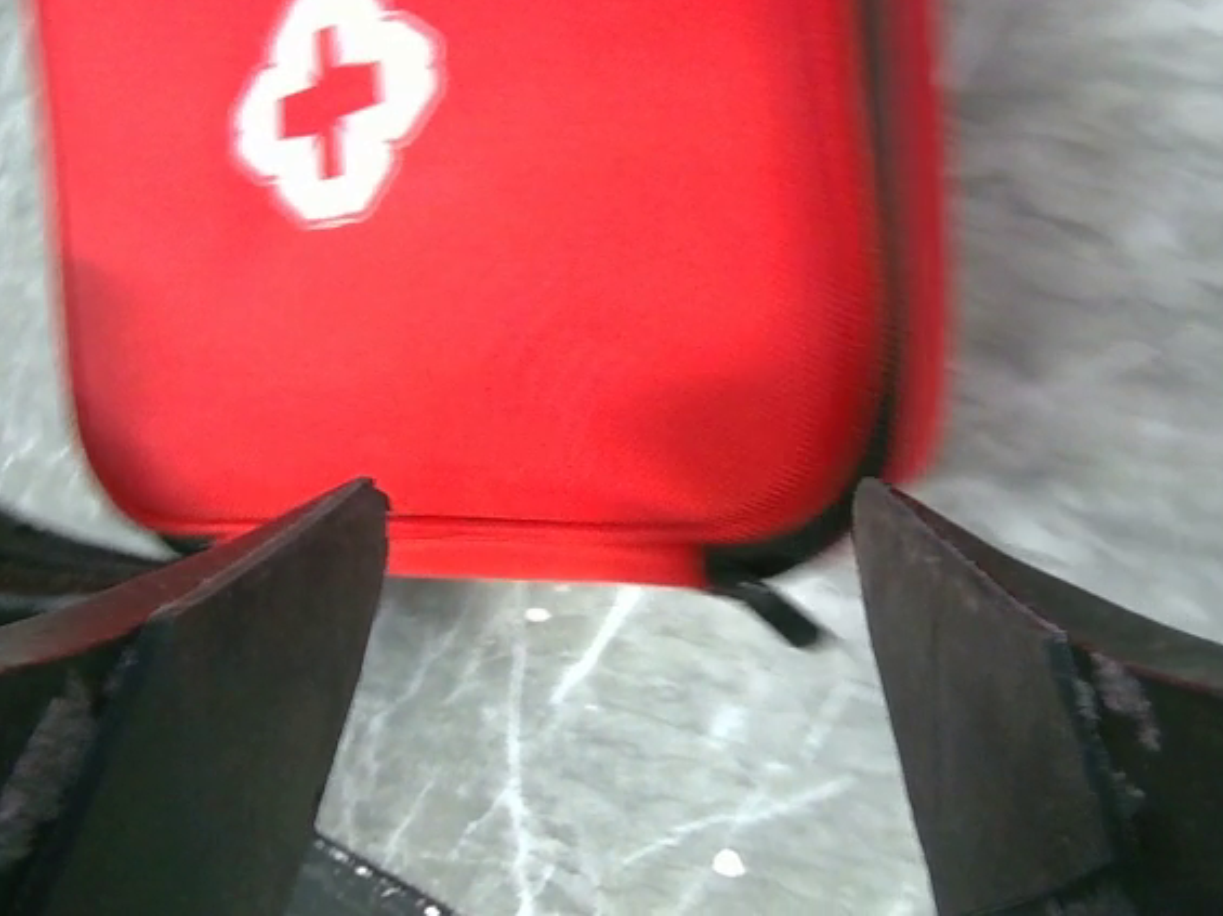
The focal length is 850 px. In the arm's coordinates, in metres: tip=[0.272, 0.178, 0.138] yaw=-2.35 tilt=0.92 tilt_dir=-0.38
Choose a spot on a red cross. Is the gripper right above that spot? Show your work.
Red cross: pixel (345, 87)
Going straight down, the gripper lands at: (696, 474)
Offset right in the image ≈ -0.087 m
Offset up in the image ≈ 0.088 m
Image right, in the arm's axes = (cos(yaw), sin(yaw)) = (cos(-2.35), sin(-2.35)) = (-0.703, -0.711)
Image up, in the arm's axes = (-sin(yaw), cos(yaw)) = (0.711, -0.703)
Move = offset right * image right + offset up * image up = -0.087 * (-0.703, -0.711) + 0.088 * (0.711, -0.703) = (0.124, 0.000) m
Target = tip + move = (0.272, 0.178) + (0.124, 0.000) = (0.396, 0.178) m
Length of the move = sqrt(0.124^2 + 0.000^2) = 0.124 m
Lined up (within 0.02 m)? 0.124 >= 0.02, so no
